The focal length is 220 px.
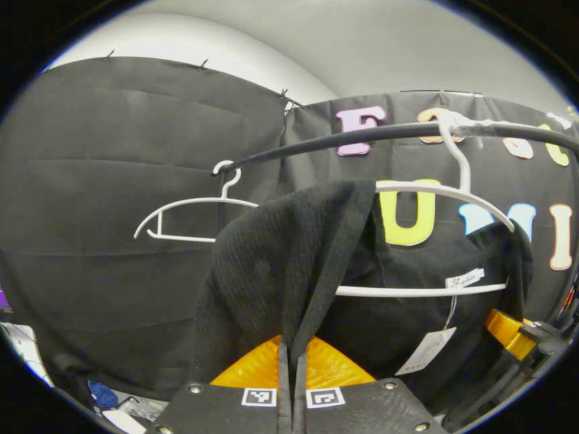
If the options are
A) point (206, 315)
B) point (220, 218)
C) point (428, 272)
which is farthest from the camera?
point (220, 218)

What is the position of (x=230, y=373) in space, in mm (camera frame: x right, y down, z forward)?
(-30, 89, 76)

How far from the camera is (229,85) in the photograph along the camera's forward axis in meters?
1.079

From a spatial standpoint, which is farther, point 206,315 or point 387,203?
point 387,203

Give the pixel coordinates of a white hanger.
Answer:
(443, 192)

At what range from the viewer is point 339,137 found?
0.841 feet

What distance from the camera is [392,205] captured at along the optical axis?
2.788 feet

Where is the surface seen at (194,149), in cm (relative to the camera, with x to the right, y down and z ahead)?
(-45.9, -37.4, 91.1)

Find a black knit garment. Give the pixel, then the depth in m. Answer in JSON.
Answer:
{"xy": [270, 272], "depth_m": 0.134}

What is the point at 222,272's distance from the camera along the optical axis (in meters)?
0.131

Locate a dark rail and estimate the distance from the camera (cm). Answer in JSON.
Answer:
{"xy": [370, 134], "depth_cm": 22.8}

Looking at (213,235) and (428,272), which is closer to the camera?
(428,272)

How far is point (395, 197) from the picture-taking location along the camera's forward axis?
84.7cm

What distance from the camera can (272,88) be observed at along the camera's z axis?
136.8 cm

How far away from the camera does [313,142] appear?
28.6 centimetres

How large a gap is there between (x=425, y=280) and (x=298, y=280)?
0.469 ft

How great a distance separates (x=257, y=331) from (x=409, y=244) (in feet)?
2.720

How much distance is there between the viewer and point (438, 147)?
0.771m

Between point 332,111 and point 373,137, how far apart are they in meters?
1.145

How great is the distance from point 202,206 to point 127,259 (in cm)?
44.3
